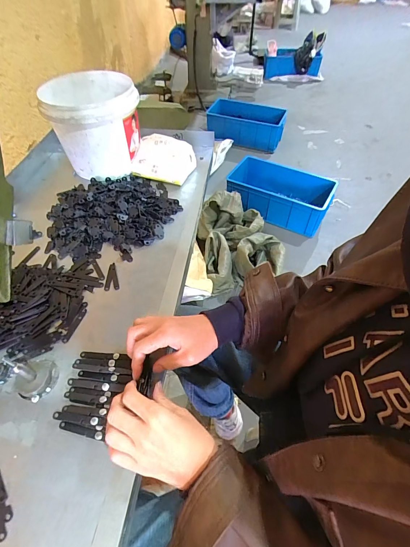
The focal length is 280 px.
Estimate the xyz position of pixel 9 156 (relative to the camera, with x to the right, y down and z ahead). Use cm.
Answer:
(-105.2, -62.9, 151.1)

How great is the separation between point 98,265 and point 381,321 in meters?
0.41

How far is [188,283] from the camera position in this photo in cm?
124.7

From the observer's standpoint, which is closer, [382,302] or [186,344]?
[382,302]

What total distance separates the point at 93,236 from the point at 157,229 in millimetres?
114

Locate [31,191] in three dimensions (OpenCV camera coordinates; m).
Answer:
(-0.370, -0.175, 0.599)

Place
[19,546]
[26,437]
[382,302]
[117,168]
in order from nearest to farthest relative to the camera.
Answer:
[382,302]
[19,546]
[26,437]
[117,168]

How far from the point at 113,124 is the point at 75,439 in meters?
0.52

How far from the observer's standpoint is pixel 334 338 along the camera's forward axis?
26.2 centimetres

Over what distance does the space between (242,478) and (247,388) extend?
218mm

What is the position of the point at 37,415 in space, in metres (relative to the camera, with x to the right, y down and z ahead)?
(-0.196, 0.166, 0.328)

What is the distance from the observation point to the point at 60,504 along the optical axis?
0.921 feet

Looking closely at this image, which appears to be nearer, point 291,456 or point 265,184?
point 291,456

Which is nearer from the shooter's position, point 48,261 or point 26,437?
point 26,437

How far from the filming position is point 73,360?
14.41 inches

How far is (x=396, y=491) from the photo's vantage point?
156 mm

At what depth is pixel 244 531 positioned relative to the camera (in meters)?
0.23

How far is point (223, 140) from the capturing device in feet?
6.80

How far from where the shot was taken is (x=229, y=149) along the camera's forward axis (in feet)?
6.82

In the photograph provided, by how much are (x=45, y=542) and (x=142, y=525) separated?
0.694ft

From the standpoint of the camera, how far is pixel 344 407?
0.738 feet

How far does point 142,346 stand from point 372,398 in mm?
226

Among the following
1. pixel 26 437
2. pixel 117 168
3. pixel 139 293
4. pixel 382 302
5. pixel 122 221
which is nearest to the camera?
pixel 382 302
